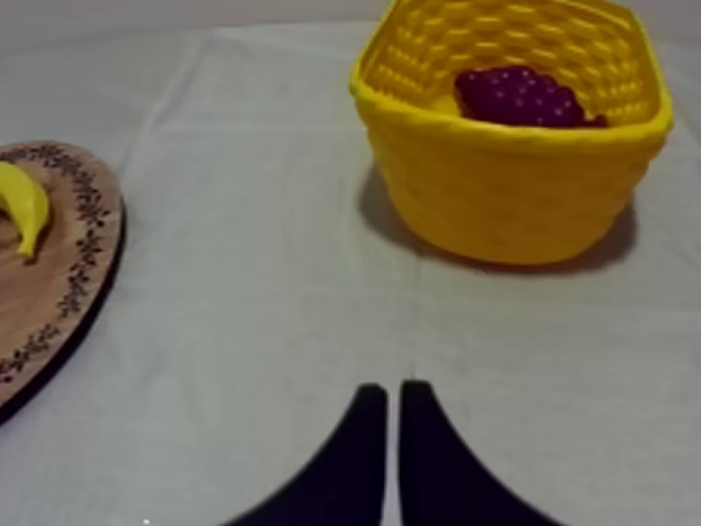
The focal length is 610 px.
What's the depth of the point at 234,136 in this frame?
Approximately 46.9 centimeters.
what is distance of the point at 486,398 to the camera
Approximately 29.0 centimeters.
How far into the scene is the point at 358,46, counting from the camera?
Approximately 56.2 centimeters.
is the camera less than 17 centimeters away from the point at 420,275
No.
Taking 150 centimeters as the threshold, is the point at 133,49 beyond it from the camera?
No.
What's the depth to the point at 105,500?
Approximately 26.4 centimeters.
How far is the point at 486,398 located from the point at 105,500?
Approximately 19.6 centimeters.
